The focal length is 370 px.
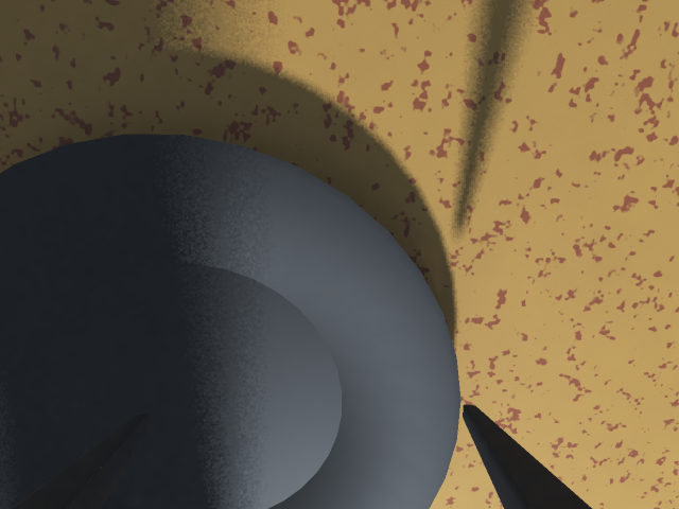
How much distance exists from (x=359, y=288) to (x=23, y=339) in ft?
0.40

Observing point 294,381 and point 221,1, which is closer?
point 221,1

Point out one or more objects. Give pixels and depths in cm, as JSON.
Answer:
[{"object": "plate", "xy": [215, 333], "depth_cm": 13.7}]

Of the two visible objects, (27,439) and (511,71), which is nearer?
(511,71)

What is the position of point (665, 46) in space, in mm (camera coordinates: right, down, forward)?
(106, -68, 122)

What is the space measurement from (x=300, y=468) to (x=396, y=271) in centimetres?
9.4

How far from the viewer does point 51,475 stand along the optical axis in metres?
0.15

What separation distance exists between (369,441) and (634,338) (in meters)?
0.11

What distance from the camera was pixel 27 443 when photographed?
0.468ft

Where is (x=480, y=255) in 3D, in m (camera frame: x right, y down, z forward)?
(0.052, 0.000, 0.137)

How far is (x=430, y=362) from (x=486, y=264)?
41 millimetres

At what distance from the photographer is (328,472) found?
152 mm

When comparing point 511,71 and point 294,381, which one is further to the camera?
point 294,381

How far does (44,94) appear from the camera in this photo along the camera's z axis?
0.12 metres

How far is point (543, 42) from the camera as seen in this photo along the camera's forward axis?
12.0 centimetres

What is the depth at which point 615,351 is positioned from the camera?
0.15 meters

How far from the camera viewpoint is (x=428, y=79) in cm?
12.2

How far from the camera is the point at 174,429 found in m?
0.15
